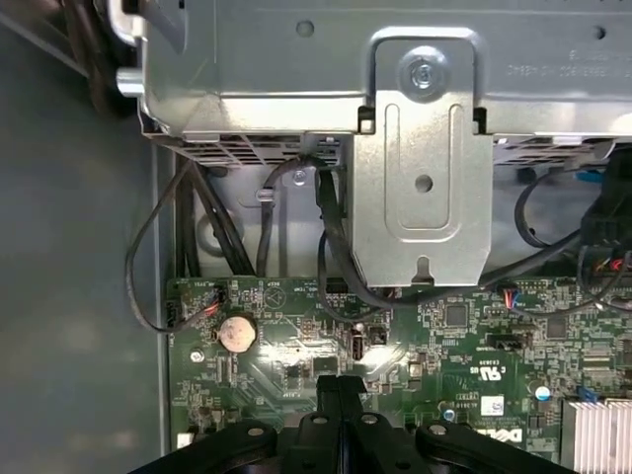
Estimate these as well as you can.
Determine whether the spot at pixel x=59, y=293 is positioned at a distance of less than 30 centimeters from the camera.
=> yes
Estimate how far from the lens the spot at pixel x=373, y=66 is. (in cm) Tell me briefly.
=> Somewhere near 13 centimeters.
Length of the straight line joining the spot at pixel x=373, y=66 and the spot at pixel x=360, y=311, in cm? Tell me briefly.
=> 13 centimeters
